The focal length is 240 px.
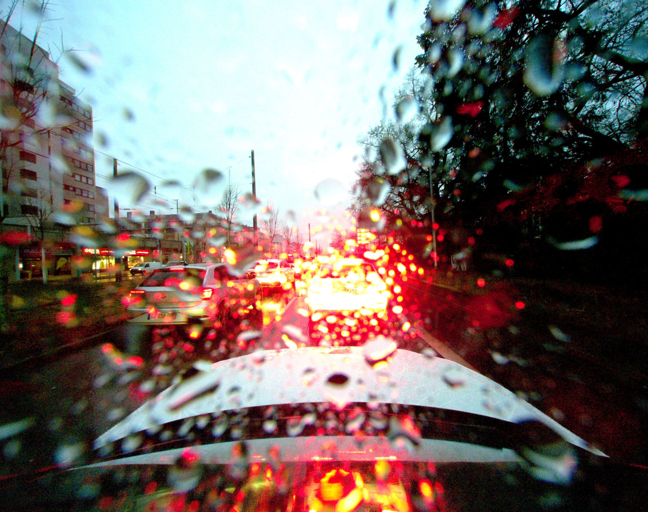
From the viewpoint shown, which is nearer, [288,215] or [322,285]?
[322,285]

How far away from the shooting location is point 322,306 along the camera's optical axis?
197 inches

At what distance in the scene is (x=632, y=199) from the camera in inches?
239

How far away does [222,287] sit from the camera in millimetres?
5117

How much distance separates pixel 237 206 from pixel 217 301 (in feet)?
36.0

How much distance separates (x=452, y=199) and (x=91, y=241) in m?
49.4

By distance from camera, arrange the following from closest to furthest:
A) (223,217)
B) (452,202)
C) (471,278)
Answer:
(471,278) < (452,202) < (223,217)

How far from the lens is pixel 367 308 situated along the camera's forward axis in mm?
5060

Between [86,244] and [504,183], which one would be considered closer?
[504,183]

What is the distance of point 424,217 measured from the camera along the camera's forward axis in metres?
14.5

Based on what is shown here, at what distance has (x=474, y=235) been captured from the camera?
359 inches

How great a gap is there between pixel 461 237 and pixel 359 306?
35.9 feet

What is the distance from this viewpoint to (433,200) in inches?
564

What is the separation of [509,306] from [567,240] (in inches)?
85.0

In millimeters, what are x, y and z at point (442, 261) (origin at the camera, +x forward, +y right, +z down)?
(13561, 6391, 363)

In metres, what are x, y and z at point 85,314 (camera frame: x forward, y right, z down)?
(6.51, -6.53, 1.60)

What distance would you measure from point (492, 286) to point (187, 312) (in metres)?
7.68

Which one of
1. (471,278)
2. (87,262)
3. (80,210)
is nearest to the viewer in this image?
(471,278)

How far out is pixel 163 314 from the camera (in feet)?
14.6

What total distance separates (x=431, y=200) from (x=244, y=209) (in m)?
10.6

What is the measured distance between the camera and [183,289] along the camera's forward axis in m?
4.53

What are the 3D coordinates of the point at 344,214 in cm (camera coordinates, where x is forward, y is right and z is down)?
(3590, 244, -590)

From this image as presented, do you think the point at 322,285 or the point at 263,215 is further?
the point at 263,215
